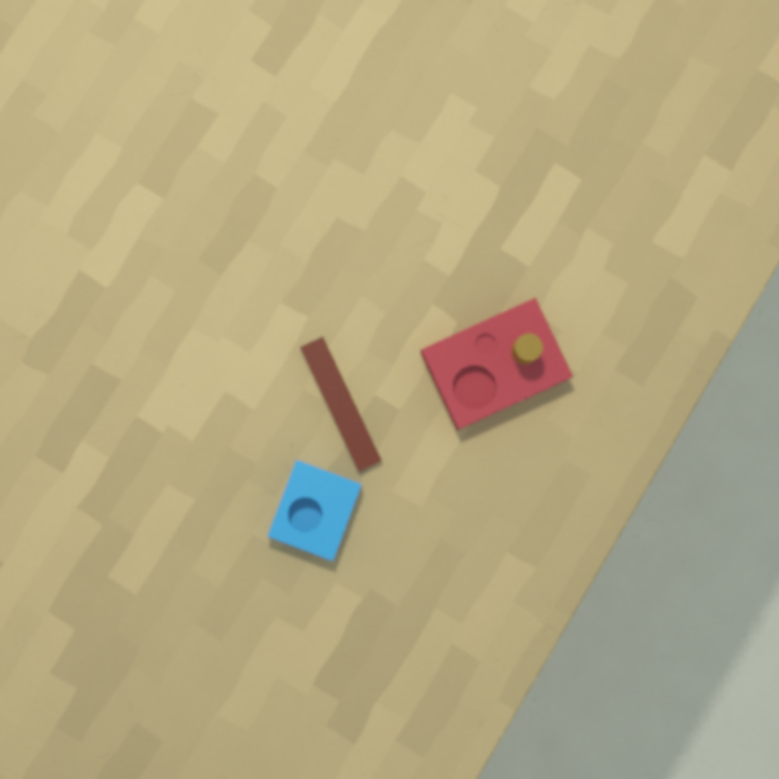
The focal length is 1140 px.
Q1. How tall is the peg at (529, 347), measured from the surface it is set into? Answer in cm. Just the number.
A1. 2.6

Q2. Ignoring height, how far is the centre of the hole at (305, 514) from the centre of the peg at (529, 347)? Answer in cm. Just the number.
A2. 22.4

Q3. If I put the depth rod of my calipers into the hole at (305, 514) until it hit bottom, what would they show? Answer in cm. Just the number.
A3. 1.5

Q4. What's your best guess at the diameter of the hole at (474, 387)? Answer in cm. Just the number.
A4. 3.6

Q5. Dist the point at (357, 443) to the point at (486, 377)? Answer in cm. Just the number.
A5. 12.0

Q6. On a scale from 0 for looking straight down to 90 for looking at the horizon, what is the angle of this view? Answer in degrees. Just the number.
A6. 6

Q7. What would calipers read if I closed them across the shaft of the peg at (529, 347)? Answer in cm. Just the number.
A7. 2.2

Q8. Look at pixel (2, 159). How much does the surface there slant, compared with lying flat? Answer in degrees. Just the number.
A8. 0

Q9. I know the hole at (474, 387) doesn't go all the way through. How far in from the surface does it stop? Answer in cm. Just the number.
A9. 1.0

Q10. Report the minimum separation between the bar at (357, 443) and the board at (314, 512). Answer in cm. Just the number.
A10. 0.9

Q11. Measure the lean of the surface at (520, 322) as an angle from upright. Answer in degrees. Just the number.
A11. 90

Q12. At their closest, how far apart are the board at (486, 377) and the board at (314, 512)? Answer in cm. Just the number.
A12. 9.1

